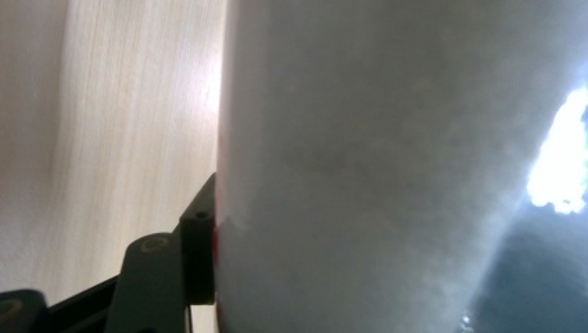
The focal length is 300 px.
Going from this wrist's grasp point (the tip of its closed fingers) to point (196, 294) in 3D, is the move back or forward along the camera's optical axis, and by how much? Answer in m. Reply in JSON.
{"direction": "back", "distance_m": 0.038}

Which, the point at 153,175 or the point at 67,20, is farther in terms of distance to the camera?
the point at 153,175

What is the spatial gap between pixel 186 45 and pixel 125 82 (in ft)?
0.166

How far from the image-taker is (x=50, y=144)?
0.414ft

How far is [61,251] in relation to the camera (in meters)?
0.140

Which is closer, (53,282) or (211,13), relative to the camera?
(53,282)

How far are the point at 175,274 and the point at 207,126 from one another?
0.174 m

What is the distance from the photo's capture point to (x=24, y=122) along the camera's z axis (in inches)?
4.56

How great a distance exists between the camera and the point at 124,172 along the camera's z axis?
0.537 ft

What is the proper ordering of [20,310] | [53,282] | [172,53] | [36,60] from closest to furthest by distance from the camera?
[20,310]
[36,60]
[53,282]
[172,53]

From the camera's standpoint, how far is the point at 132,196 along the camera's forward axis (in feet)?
0.566

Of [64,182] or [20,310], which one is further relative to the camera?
[64,182]

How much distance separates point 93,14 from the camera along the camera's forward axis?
131mm

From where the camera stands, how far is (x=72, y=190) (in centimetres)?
13.9

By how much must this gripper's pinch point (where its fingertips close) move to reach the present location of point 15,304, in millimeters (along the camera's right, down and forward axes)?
(-60, 17, -57)

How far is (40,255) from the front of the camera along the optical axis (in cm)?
13.2

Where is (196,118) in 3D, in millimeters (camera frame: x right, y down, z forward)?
(-67, -34, 209)

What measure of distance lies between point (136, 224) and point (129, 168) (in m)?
0.036

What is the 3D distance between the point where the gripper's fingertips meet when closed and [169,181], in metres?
0.125

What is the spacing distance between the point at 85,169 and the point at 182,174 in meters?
0.070

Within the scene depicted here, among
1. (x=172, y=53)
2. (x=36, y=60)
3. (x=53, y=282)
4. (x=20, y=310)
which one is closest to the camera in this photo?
(x=20, y=310)

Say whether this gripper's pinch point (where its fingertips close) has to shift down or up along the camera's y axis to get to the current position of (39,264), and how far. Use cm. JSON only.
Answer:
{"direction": "down", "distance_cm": 3.5}

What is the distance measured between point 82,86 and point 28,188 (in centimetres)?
4.8

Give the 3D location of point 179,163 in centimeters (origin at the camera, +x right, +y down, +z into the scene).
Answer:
(-7.6, -0.3, 20.3)

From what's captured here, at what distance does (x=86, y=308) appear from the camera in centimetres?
6.3

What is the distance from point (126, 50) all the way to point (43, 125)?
0.053 m

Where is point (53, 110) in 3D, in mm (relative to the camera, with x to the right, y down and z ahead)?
(-99, -24, 124)
